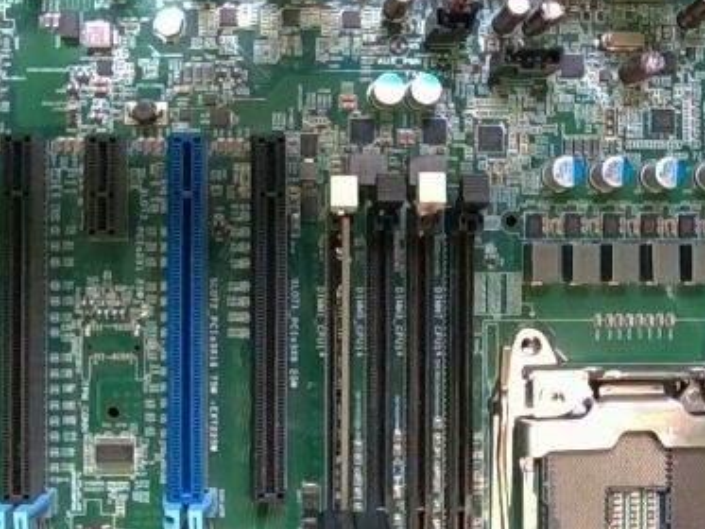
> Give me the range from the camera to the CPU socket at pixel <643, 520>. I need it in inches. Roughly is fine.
8
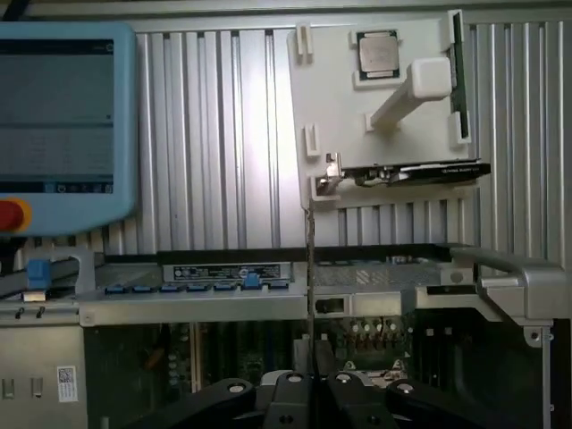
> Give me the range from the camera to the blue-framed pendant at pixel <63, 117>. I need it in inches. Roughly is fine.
15
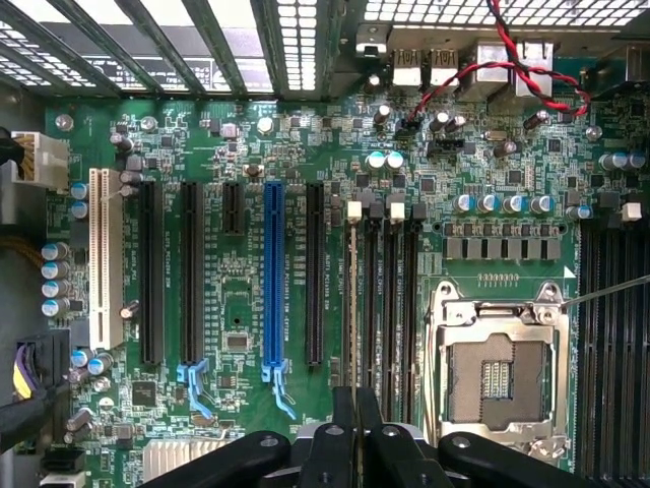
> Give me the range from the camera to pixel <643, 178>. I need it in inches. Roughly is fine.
8
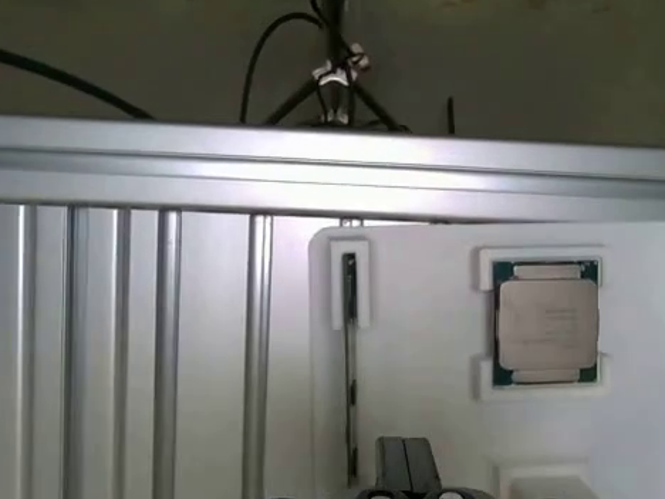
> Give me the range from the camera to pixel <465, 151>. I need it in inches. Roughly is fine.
10
